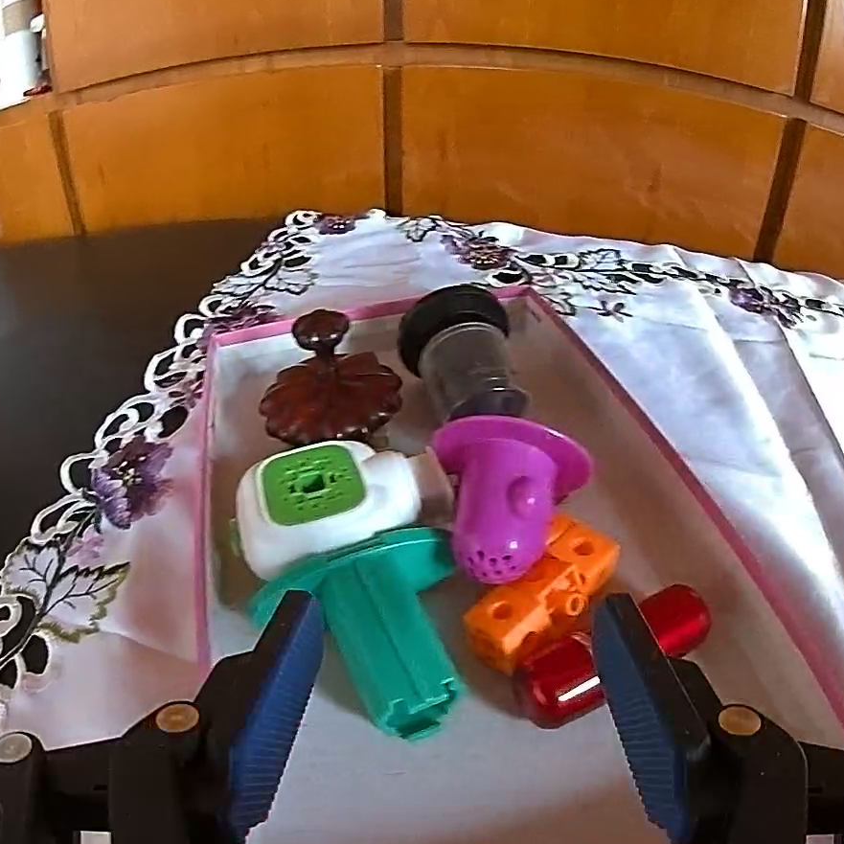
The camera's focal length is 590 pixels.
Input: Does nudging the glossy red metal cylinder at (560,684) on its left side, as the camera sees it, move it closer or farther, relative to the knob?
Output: farther
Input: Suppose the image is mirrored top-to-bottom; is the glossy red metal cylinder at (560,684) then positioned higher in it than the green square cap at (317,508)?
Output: yes
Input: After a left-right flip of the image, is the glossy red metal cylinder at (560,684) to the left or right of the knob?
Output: left
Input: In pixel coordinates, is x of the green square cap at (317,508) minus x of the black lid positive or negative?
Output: negative
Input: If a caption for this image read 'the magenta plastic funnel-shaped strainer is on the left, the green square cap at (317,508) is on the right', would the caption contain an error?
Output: yes
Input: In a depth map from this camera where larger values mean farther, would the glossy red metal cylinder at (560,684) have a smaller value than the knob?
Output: yes
